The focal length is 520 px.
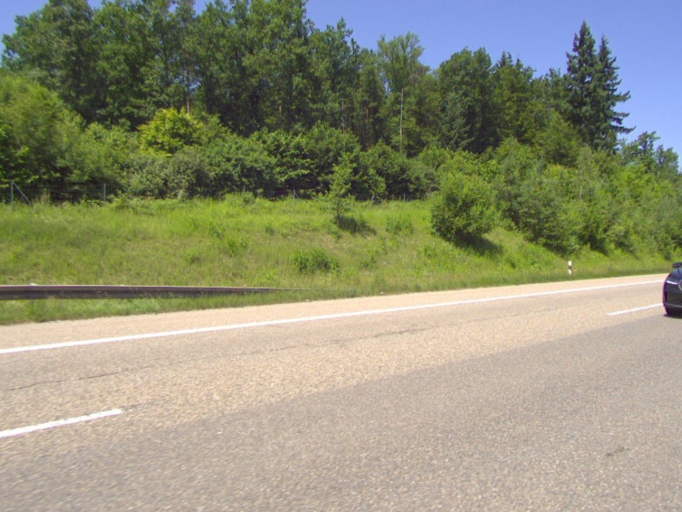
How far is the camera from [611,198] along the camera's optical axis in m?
47.5

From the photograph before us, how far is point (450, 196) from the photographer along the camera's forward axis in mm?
30986

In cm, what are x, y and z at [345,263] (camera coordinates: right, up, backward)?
(17, -32, -2202)

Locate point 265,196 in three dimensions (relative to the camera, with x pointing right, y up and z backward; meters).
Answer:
(-4.33, 3.24, -29.47)

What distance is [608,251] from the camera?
43.3 m

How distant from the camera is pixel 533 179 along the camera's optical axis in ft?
124

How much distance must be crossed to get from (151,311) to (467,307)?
7828mm

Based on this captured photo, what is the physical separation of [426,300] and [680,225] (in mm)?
50975

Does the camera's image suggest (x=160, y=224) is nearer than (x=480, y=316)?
No

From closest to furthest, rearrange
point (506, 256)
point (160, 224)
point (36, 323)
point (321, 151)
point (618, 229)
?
point (36, 323), point (160, 224), point (506, 256), point (321, 151), point (618, 229)

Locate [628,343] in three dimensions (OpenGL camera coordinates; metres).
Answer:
(4.53, -1.32, -8.60)

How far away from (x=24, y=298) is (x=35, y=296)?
9.4 inches

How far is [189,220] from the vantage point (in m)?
20.1

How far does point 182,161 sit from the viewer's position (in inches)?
1111

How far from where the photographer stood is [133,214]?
67.0ft

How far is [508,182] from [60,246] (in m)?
32.1

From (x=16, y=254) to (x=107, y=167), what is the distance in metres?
12.2

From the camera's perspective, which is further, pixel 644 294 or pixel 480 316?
pixel 644 294

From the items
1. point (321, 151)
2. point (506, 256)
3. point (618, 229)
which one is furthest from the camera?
point (618, 229)

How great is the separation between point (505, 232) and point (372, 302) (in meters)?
24.2

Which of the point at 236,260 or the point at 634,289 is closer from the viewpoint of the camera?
the point at 236,260

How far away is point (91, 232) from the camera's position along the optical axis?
16876mm

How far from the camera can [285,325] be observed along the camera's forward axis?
10284 millimetres
